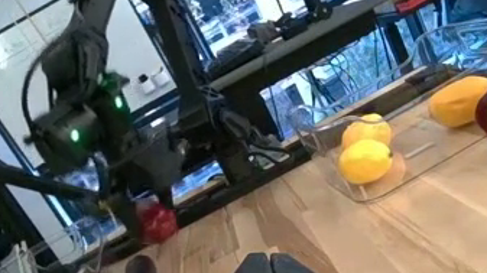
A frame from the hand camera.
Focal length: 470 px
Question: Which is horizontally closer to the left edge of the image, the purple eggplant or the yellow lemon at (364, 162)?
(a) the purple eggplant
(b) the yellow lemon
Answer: (a) the purple eggplant

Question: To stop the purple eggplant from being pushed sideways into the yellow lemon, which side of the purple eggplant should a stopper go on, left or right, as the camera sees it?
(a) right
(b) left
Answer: (a) right

